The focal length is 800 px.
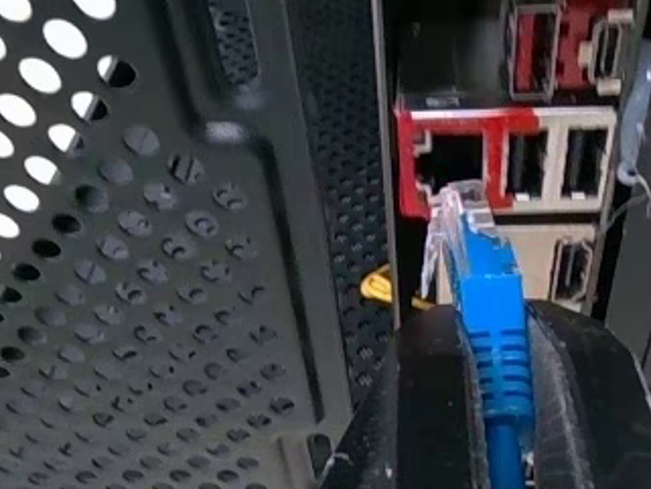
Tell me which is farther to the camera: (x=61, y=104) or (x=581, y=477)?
(x=61, y=104)

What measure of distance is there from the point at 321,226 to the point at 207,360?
0.135 feet

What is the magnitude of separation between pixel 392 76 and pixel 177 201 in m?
0.039

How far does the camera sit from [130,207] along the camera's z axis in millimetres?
128

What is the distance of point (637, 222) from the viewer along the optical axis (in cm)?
12.0

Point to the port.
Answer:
(457, 161)

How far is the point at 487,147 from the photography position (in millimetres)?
120

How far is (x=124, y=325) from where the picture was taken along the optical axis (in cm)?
14.8

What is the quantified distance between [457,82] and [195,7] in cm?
4.0

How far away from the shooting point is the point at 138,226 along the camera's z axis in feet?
0.433

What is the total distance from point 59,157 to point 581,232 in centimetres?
8.1

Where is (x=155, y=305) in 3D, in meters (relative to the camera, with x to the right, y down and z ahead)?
(-0.029, 0.011, 0.144)

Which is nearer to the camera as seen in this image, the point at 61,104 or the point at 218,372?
the point at 61,104

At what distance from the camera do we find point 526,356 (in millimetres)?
88

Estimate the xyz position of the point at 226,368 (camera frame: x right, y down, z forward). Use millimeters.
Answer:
(-19, 24, 155)

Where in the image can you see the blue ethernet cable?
[495, 350]

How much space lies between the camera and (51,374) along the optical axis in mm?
160

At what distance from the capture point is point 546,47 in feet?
0.352

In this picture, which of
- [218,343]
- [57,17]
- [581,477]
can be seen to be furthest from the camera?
[218,343]
